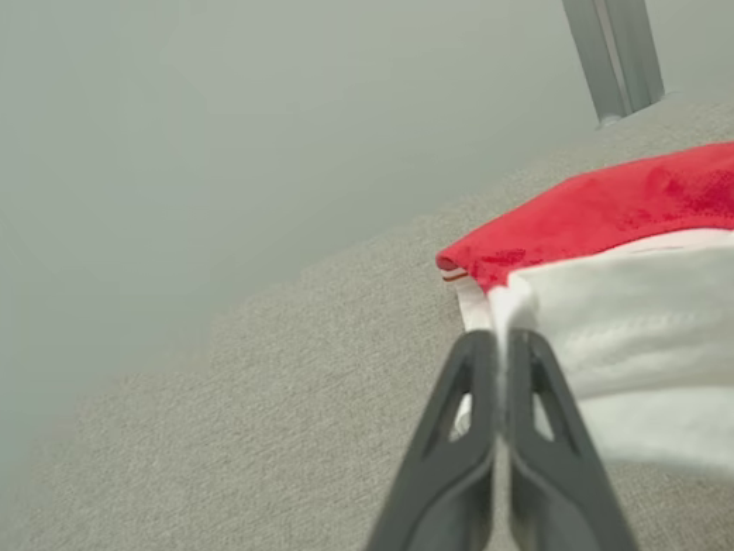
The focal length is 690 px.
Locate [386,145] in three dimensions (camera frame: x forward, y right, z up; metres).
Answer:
(0.742, 0.023, 0.137)

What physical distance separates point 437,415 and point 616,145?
348mm

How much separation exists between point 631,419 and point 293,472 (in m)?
0.208

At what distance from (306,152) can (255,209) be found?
0.277 feet

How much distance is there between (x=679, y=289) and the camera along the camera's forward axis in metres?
0.103

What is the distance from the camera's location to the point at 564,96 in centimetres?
72.5

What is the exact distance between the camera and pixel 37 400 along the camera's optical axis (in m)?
0.874

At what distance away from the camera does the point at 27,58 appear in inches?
27.18

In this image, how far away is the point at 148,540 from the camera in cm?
30.9

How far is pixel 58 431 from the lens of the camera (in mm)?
458

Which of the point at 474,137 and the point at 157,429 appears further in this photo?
the point at 474,137

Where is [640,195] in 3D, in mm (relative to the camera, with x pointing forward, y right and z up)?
(276, 114, 34)

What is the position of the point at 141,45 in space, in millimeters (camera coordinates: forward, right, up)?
(687, -205, 213)

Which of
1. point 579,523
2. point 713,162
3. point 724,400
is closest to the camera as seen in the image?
point 579,523

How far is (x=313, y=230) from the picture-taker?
2.575 ft

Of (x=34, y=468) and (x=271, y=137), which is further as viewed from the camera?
(x=271, y=137)

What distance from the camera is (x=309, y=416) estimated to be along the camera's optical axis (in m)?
0.317

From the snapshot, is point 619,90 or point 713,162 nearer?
point 713,162

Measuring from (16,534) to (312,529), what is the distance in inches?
7.96

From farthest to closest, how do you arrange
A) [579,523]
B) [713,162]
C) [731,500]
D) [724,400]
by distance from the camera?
[713,162], [731,500], [724,400], [579,523]

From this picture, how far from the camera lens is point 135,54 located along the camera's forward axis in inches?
27.20
